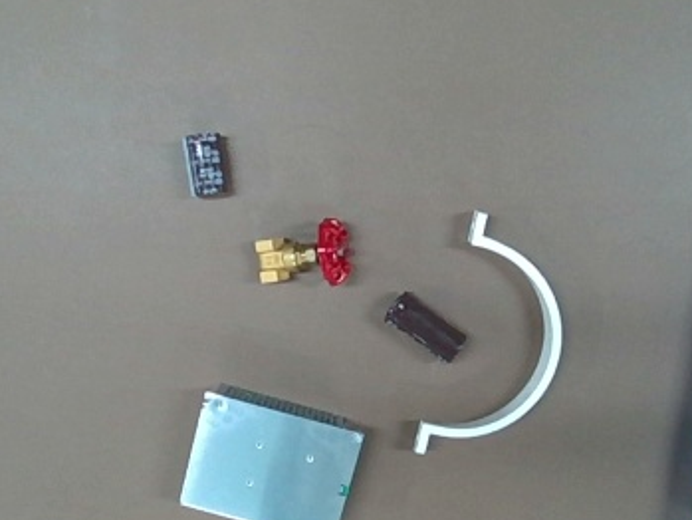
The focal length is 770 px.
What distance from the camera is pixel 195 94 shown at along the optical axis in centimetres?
61.7

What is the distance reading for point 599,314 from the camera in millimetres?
628

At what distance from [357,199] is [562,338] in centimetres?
20.0

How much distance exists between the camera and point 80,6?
24.13 inches

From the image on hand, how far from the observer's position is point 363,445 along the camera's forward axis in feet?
2.085

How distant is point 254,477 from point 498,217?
11.19 inches

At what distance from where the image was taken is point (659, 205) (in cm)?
62.3

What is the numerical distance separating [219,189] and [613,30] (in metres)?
0.325

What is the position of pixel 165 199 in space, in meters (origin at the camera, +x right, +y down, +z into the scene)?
(-0.146, -0.048, 0.623)

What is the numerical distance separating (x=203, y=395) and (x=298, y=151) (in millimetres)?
215

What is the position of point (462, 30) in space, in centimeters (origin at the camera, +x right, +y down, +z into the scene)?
(8.9, -17.4, 61.4)

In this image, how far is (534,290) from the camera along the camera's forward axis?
62.7 centimetres

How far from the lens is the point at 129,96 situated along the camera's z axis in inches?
24.30

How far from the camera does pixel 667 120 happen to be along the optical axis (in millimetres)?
618

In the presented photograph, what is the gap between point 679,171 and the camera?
0.621 m

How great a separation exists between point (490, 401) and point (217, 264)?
25.1cm

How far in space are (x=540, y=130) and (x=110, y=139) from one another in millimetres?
340

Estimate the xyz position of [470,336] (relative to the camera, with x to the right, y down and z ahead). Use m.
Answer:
(0.101, 0.063, 0.629)
